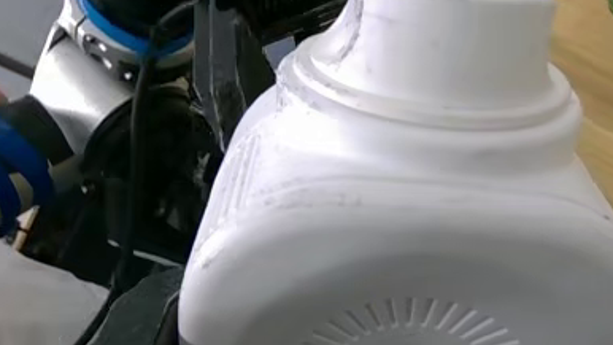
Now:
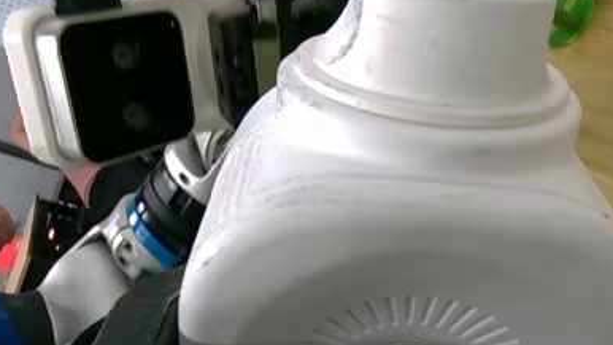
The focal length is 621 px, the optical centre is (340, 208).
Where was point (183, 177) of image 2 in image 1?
hidden
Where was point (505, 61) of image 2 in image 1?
on the gripper
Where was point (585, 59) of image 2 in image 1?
out of view
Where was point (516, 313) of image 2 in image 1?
on the gripper
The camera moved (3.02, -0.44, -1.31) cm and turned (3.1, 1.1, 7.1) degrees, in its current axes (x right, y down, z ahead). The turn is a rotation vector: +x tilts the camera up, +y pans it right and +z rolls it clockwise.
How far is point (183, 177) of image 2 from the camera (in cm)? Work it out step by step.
Same point in image 1: hidden, so can't triangulate
Depth by eye ~ 31.5 cm
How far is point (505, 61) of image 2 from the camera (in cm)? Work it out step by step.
Same point in image 1: it moves with the camera, so can't triangulate
Depth by eye ~ 6.5 cm
